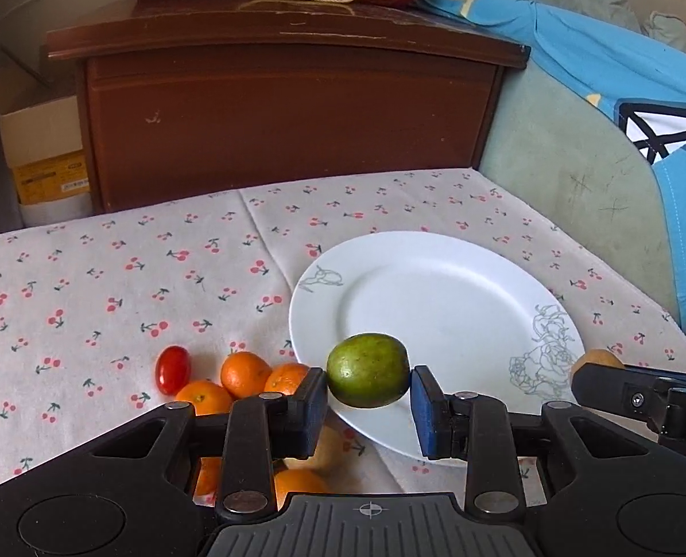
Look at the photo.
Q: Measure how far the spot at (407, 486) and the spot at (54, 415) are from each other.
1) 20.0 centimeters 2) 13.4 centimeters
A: 1)
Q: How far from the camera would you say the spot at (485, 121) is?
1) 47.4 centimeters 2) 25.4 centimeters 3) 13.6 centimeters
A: 1)
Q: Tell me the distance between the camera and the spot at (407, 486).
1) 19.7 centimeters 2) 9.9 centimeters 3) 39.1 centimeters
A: 1)
